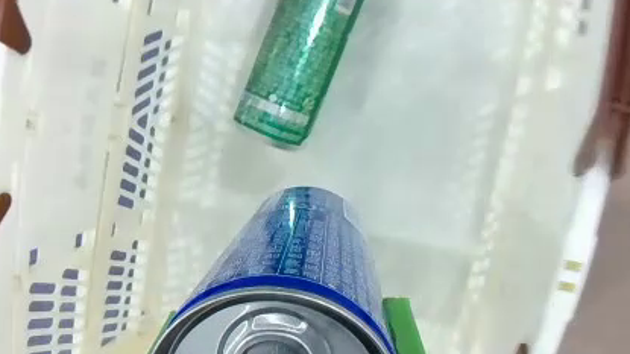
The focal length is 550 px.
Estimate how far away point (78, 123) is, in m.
0.283
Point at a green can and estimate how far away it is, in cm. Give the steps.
Position in the image: (304, 40)
Opposite edges: (268, 28), (341, 58)
Span in pixels = √((341 − 268)² + (58 − 28)²) = 79 px
True span ≈ 4.9 cm
Distance = focal length × true span / span in pixels = 550 × 4.9 / 79 = 34.1 cm
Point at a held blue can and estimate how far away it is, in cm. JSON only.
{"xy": [293, 312], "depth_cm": 10.8}
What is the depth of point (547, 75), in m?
0.258
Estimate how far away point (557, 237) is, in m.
0.180
